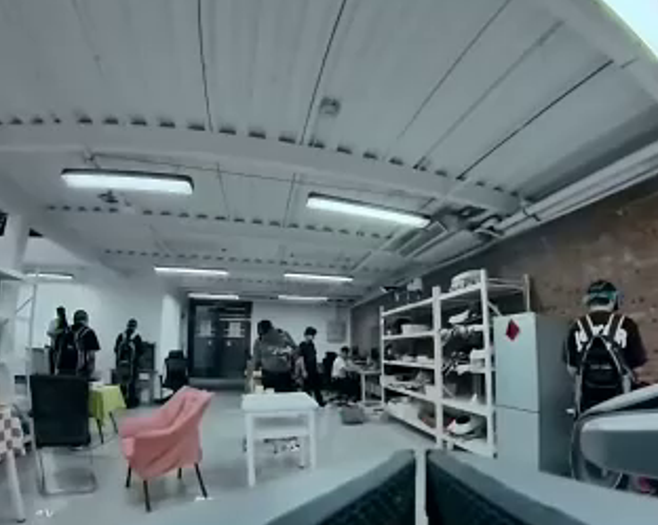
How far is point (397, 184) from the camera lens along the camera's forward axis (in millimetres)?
2779

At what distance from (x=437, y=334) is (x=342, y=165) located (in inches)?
86.59

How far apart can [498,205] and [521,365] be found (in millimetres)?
1694

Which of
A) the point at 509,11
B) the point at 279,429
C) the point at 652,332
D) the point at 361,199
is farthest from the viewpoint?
the point at 361,199

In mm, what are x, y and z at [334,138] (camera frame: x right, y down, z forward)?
(15, -1005, 2564)

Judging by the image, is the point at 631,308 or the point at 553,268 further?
the point at 553,268

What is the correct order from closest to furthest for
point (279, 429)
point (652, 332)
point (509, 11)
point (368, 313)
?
point (509, 11), point (652, 332), point (279, 429), point (368, 313)

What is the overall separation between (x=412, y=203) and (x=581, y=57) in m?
2.305

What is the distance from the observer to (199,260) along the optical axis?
19.697ft

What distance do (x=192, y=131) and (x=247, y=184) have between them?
96.7cm

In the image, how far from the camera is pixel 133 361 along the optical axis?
5.647 metres

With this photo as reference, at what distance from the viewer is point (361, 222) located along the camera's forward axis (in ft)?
14.053

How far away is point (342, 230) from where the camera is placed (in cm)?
464.6

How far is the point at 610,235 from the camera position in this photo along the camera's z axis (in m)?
2.028

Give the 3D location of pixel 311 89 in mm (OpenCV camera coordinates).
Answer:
(-160, -1149, 2073)

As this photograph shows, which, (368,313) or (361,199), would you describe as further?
(368,313)

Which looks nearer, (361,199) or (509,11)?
(509,11)

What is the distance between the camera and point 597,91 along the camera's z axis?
1.520m

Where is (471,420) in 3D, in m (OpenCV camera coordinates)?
(1.495, 1.755, 2.981)

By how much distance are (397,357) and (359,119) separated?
4.012 metres

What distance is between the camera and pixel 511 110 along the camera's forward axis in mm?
1939

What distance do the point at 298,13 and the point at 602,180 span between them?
2.373 m

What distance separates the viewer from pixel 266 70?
1945 mm
